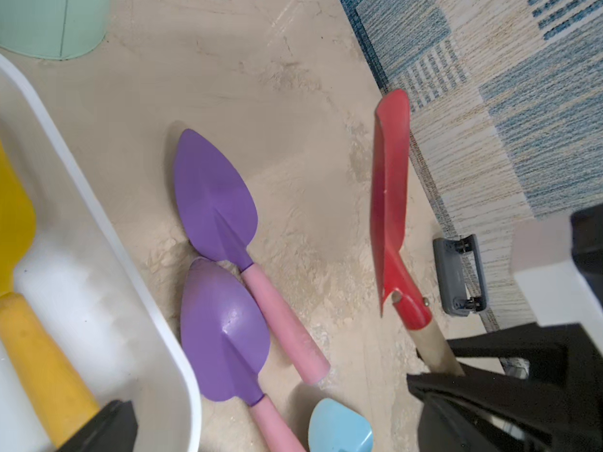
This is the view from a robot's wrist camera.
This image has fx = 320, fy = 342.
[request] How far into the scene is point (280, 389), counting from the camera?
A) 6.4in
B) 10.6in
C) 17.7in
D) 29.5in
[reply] B)
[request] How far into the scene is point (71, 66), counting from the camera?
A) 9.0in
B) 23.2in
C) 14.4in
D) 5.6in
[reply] A)
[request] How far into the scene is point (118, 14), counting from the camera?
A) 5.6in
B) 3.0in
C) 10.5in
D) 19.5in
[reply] C)
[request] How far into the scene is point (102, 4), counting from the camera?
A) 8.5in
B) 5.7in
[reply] A)
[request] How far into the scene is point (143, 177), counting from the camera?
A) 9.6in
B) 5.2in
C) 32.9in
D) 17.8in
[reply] A)
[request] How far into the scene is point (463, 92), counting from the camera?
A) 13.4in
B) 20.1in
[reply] B)
